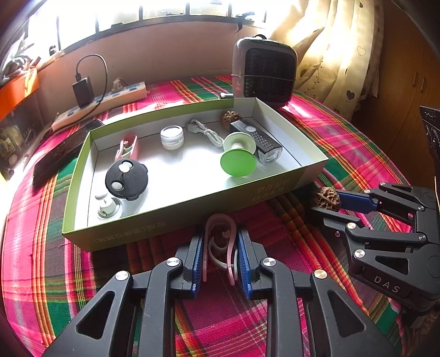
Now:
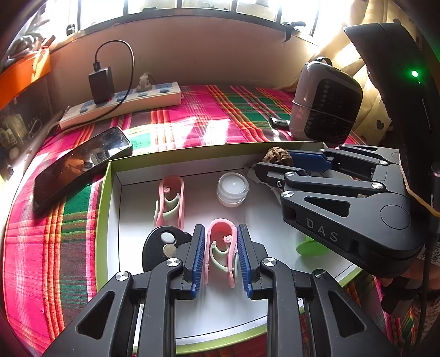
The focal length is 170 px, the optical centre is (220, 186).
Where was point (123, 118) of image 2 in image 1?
[102, 115]
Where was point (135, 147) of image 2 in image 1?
hidden
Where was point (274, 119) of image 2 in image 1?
[223, 94]
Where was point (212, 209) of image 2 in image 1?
[159, 153]
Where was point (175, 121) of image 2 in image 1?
[140, 108]
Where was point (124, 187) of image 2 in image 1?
[100, 152]
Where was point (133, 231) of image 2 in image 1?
[103, 172]
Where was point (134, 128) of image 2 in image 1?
[110, 118]
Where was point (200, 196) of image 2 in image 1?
[152, 146]
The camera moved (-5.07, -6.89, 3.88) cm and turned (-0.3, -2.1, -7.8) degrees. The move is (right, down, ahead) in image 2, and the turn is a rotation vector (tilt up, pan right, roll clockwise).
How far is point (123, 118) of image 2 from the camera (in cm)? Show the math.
Match in image 1: (102, 115)
Lens distortion: too large to triangulate
Depth ≈ 24.2 cm
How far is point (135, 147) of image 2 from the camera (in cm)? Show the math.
Match in image 1: hidden, so can't triangulate
Depth ≈ 19.2 cm
